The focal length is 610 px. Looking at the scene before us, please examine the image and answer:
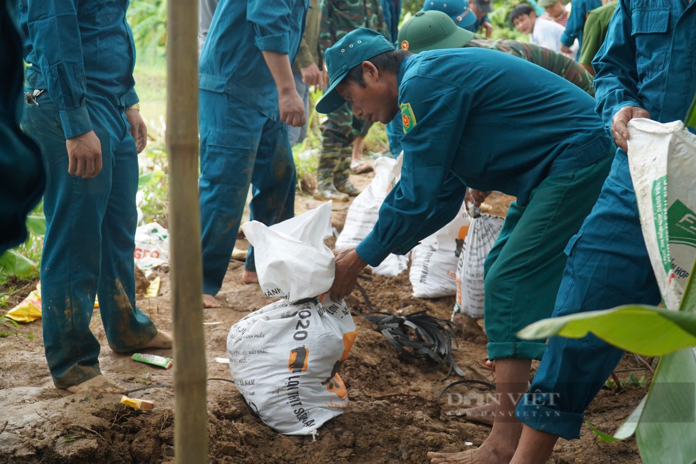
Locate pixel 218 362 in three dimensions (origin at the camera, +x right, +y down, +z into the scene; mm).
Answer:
(-604, 608, 2822)

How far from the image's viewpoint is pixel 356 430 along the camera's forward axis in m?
2.31

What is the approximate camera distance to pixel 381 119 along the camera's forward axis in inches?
95.5

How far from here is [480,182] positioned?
2.32 metres

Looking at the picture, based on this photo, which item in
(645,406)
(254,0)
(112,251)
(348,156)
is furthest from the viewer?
(348,156)

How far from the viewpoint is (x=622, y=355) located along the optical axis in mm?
1824

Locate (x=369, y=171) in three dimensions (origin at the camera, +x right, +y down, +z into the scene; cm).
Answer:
(25, -69, 683)

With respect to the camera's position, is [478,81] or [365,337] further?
[365,337]

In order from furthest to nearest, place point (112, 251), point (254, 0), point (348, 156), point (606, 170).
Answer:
point (348, 156) → point (254, 0) → point (112, 251) → point (606, 170)

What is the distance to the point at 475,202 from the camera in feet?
10.3

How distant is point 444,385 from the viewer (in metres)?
2.83

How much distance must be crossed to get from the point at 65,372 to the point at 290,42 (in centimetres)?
209

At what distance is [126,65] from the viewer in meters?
2.42

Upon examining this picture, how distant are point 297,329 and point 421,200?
2.16 ft

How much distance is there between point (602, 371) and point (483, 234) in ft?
5.00

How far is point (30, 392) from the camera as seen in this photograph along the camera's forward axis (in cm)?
234

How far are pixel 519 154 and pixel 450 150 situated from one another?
0.84ft

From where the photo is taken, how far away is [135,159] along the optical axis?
2605 millimetres

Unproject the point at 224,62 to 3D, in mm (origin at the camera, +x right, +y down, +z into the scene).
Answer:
(-663, -911, 3246)

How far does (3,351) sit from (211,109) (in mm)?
1566

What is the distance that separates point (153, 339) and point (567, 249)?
1.92 metres

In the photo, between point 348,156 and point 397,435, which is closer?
point 397,435

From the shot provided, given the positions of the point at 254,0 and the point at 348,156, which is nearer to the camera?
the point at 254,0
